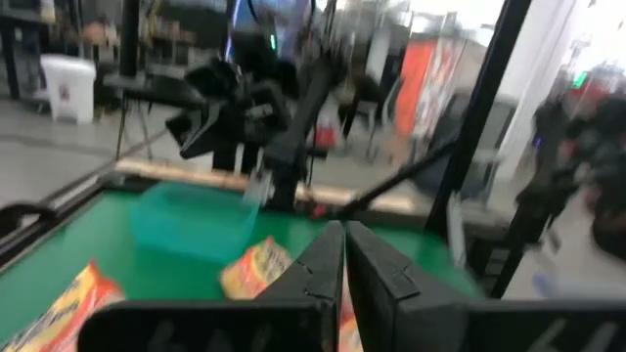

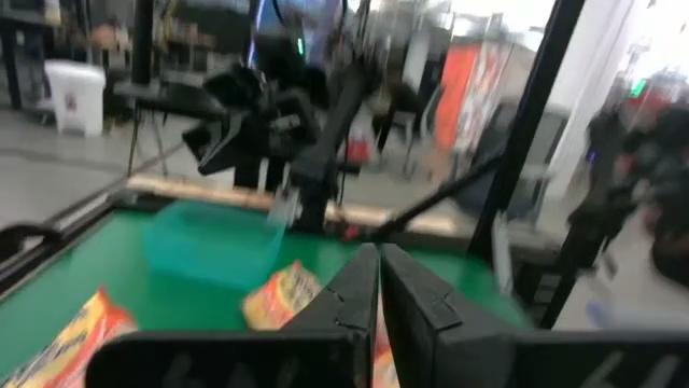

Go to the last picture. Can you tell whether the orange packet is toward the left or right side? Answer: left
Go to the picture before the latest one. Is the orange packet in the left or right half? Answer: left
